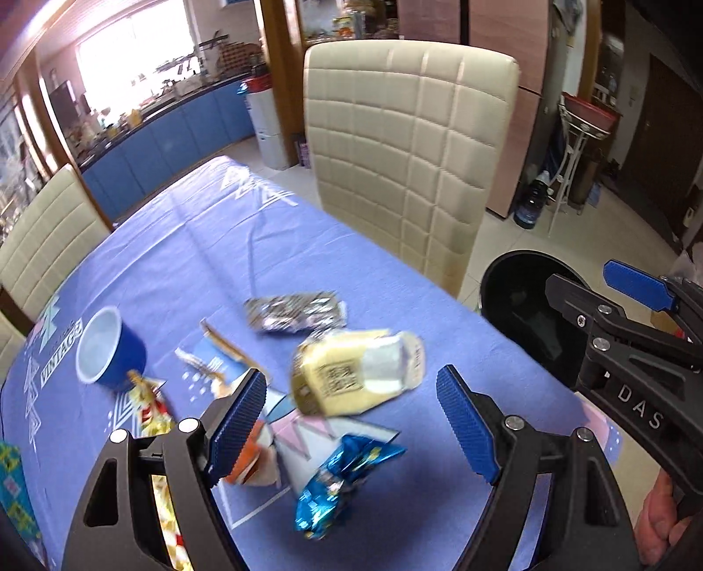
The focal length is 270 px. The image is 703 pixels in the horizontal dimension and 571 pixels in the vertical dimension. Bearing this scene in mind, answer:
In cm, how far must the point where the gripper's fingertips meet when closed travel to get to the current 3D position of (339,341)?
3.3

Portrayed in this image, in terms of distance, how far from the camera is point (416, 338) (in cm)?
18.4

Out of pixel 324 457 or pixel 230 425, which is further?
pixel 324 457

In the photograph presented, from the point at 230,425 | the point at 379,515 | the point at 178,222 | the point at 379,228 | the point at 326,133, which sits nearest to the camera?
the point at 230,425

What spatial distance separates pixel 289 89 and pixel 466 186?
5.774ft

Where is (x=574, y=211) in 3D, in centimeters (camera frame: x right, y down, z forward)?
(164.1, -63.9, 140.4)

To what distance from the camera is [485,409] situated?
3.10 inches

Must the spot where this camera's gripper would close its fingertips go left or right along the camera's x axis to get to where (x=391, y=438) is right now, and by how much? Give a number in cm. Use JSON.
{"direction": "right", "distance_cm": 2.8}

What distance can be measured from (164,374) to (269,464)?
0.463ft

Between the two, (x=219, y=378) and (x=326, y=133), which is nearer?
(x=219, y=378)

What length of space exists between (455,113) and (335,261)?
0.806 feet

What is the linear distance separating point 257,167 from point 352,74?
2001mm

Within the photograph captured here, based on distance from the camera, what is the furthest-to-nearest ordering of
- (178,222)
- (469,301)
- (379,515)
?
(469,301) → (178,222) → (379,515)

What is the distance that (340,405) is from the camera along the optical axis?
16.5 cm

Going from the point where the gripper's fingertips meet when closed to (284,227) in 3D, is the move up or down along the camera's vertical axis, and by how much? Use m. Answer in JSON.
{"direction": "up", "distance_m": 0.117}

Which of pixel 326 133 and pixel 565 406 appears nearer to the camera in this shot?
pixel 565 406

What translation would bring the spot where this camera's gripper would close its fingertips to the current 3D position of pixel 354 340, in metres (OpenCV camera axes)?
(0.002, -0.010, 0.031)

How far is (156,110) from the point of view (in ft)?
5.892

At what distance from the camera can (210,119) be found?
2069mm

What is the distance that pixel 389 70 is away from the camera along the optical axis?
0.291 metres

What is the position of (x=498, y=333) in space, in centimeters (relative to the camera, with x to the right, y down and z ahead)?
(12.8, 3.0, 20.8)

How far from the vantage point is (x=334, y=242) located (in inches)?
11.00

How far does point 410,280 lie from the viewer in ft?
0.808

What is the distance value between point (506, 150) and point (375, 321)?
135.5 centimetres

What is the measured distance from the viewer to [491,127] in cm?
24.0

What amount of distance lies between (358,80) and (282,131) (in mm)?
1659

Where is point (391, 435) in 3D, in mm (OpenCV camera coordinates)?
(28, 95, 170)
